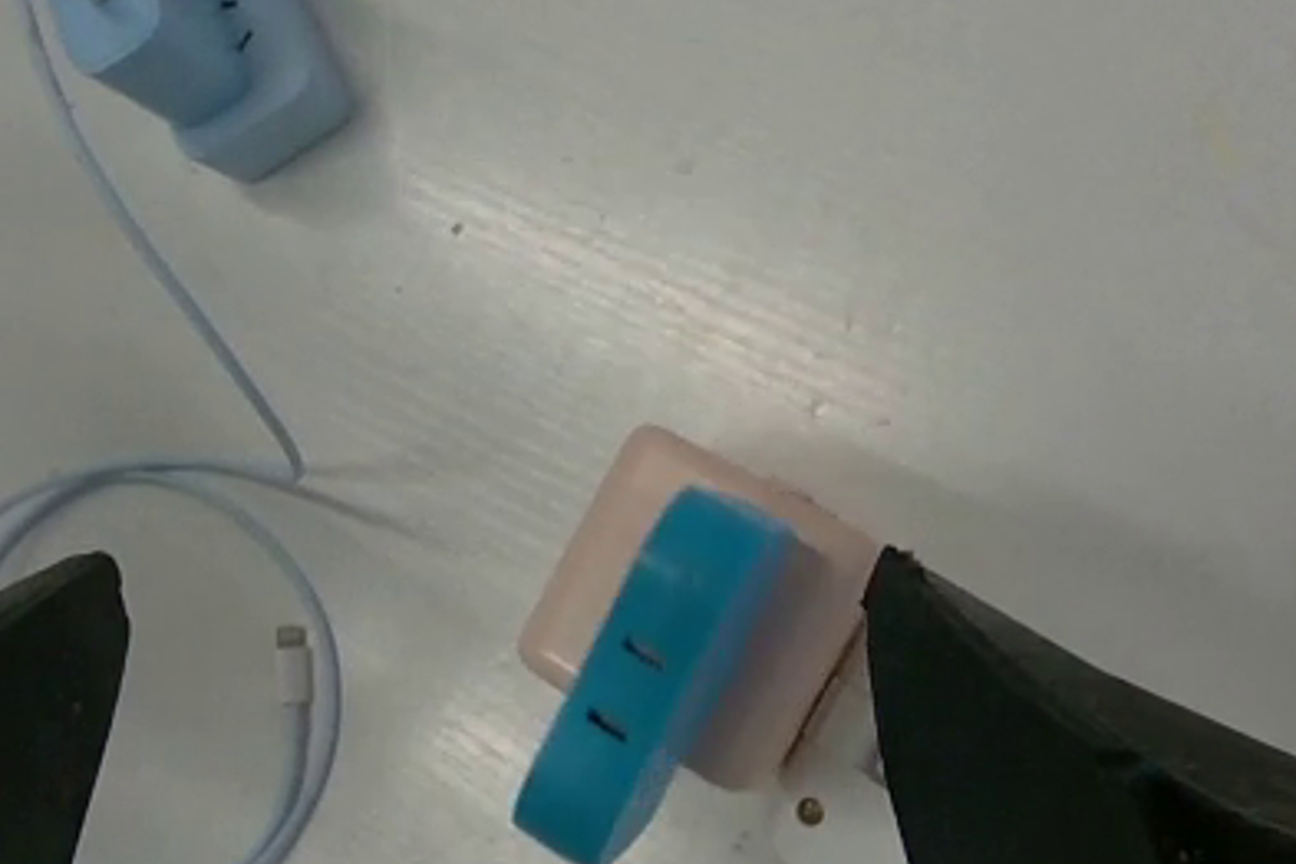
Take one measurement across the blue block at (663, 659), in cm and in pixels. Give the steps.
Physical size ≈ 6.3 cm
Opposite edges: (564, 858), (743, 501)
Apparent size = √((743 - 564)² + (858 - 501)²) = 399 px
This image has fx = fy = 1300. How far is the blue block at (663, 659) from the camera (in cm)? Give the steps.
Depth = focal length · physical size / apparent size = 1300 · 6.3 / 399 = 20.5 cm
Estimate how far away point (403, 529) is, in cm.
34.2
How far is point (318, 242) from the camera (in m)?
0.363
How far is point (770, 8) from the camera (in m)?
0.327
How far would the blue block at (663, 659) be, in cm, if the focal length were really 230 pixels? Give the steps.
Depth = focal length · physical size / apparent size = 230 · 6.3 / 399 = 3.6 cm
